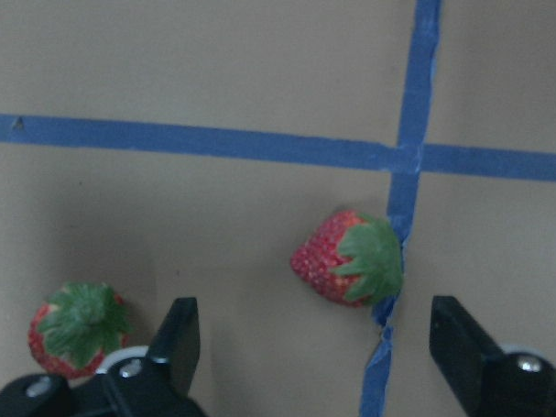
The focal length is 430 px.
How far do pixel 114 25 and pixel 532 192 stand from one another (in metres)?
0.15

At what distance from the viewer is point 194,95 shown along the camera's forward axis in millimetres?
147

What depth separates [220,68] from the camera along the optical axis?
145 millimetres

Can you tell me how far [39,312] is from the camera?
0.14 m

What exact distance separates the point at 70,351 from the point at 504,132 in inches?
6.28

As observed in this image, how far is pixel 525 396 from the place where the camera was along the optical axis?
9.1 centimetres

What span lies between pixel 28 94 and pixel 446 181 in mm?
148

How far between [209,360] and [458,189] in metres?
0.11

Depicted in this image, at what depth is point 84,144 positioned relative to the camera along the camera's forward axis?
0.15 metres

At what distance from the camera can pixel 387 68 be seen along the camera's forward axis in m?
0.14

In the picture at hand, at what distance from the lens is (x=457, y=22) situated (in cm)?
14.0

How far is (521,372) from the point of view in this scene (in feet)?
0.32

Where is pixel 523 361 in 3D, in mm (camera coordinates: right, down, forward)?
(60, 38, 104)

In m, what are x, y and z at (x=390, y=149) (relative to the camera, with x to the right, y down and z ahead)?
(0.039, -0.020, 0.148)

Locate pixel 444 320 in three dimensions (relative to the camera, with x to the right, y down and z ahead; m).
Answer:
(0.052, 0.035, 0.133)

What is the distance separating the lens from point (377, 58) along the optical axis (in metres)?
0.14

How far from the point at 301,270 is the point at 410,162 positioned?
0.05 m

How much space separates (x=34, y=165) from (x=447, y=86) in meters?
0.15
